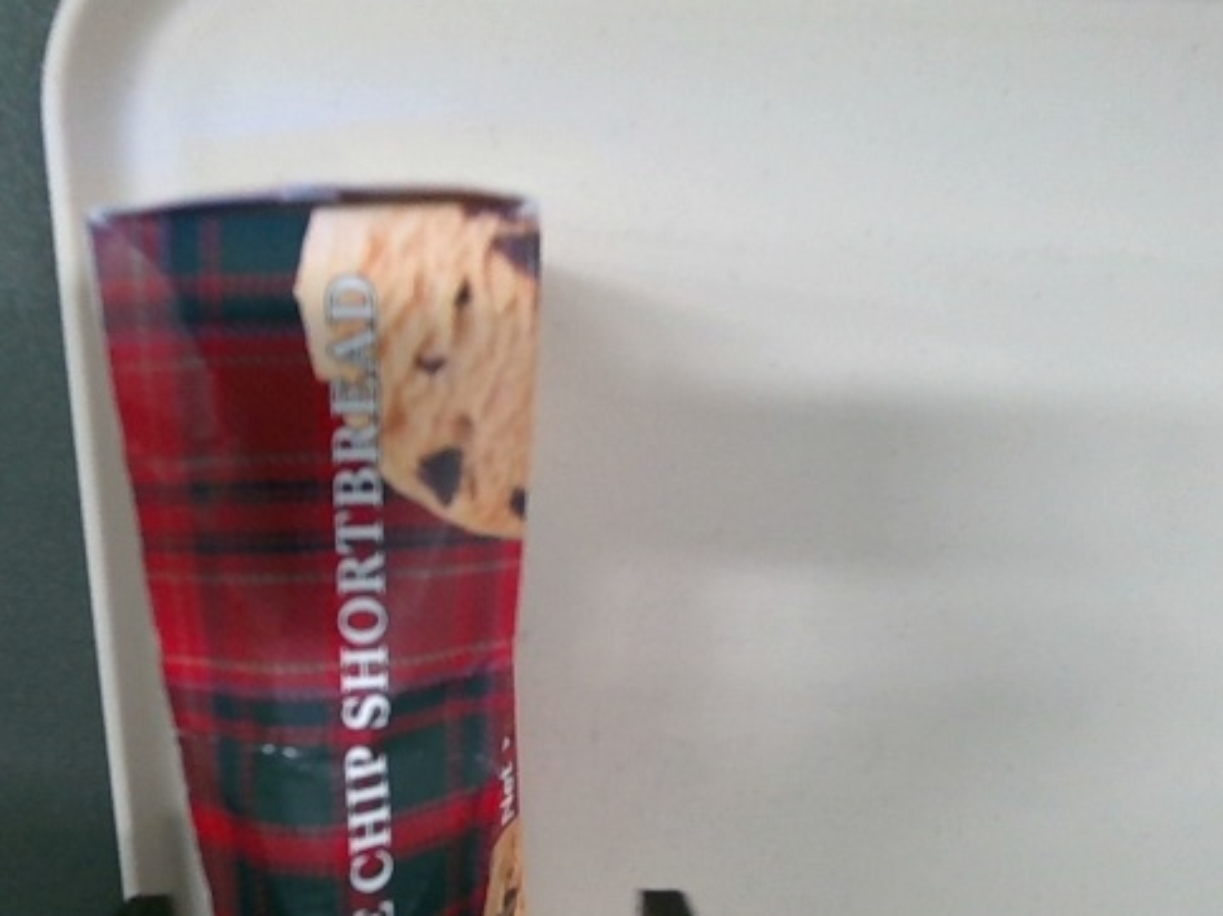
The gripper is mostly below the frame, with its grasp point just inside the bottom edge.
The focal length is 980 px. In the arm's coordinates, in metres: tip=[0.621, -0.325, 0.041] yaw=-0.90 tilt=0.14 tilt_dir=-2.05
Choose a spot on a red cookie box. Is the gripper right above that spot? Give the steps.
Red cookie box: pixel (351, 712)
Going straight down, the gripper lands at: (399, 912)
Error right in the image ≈ -0.003 m
Error up in the image ≈ 0.061 m
Image right, in the arm's axes = (cos(yaw), sin(yaw)) = (cos(-0.90), sin(-0.90)) = (0.622, -0.783)
Image up, in the arm's axes = (-sin(yaw), cos(yaw)) = (0.783, 0.622)
Move = error right * image right + error up * image up = -0.003 * (0.622, -0.783) + 0.061 * (0.783, 0.622) = (0.046, 0.040) m
New position = tip + move = (0.621, -0.325) + (0.046, 0.040) = (0.667, -0.285) m
Length of the move = sqrt(0.046^2 + 0.040^2) = 0.061 m
Lined up (within 0.02 m)? 0.061 >= 0.02, so no
